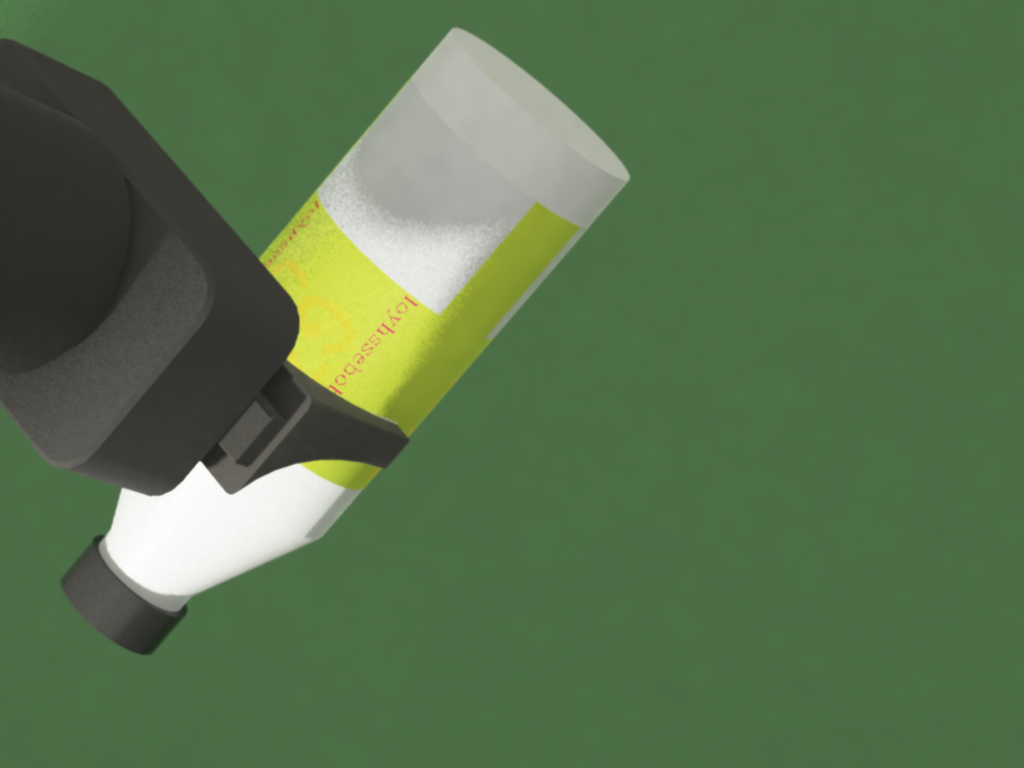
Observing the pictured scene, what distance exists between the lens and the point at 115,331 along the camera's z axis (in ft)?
2.401

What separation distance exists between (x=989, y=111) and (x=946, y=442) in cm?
19.8

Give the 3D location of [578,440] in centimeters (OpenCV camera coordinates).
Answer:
(3.8, 3.2, 196.2)

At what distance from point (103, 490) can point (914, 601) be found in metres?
0.468

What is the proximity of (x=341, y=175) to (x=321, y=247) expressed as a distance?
0.019 meters

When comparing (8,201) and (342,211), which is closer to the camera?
(8,201)

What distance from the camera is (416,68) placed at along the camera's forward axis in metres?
2.027

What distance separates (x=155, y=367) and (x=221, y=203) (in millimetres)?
1302

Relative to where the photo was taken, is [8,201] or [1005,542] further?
[1005,542]

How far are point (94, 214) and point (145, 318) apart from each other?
0.025 metres

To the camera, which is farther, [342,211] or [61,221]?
[342,211]

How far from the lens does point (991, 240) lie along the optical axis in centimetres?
196.6

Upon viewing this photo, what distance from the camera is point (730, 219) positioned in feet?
6.511

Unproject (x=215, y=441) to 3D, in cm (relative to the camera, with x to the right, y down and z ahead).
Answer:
(-6.5, 1.3, 75.3)

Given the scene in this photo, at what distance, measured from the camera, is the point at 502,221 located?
80.8 cm

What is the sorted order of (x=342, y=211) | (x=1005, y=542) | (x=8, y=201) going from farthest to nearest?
(x=1005, y=542) → (x=342, y=211) → (x=8, y=201)

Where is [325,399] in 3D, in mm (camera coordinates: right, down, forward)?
(-42, 4, 781)

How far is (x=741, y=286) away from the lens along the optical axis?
1.974m

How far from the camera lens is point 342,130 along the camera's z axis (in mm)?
2022

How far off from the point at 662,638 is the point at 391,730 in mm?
161

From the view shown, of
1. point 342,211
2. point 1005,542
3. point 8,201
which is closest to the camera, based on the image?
point 8,201

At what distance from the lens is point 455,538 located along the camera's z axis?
6.415 feet

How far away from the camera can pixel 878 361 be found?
195.5 cm
